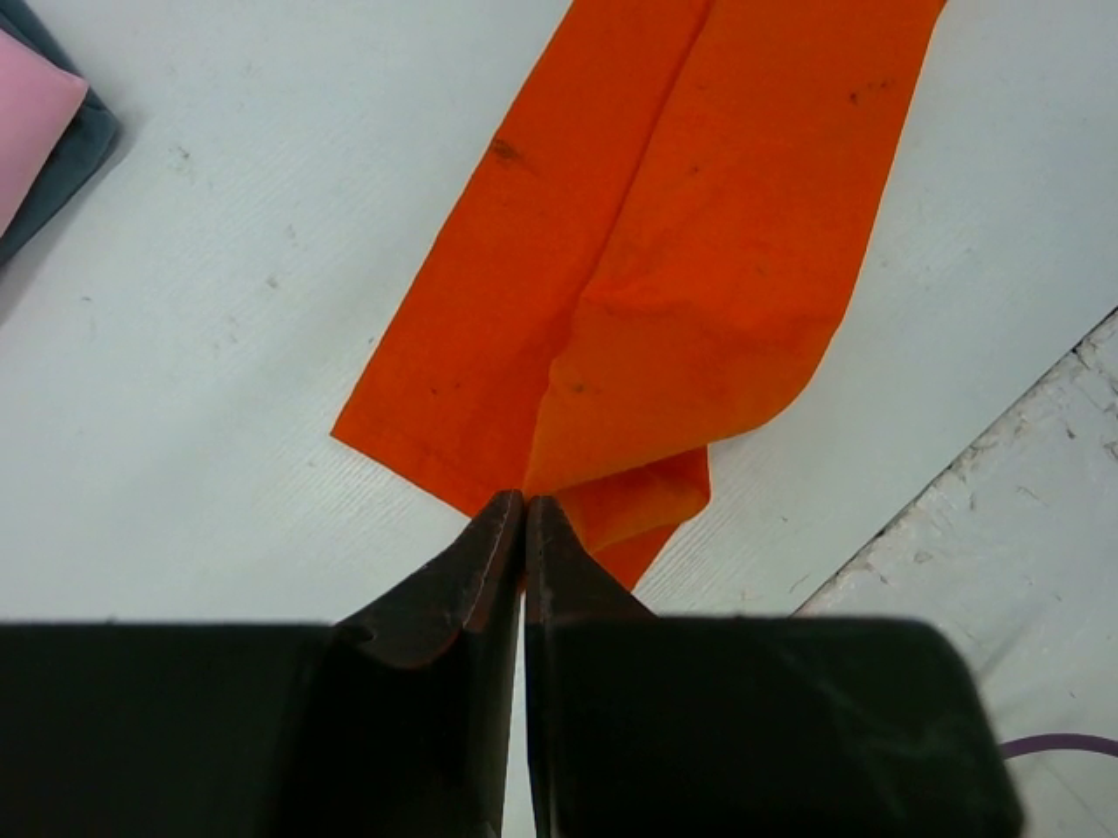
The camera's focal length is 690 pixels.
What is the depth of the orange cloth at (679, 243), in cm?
37.0
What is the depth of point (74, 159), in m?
0.355
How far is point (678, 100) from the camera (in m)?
0.359
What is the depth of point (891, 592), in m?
0.372
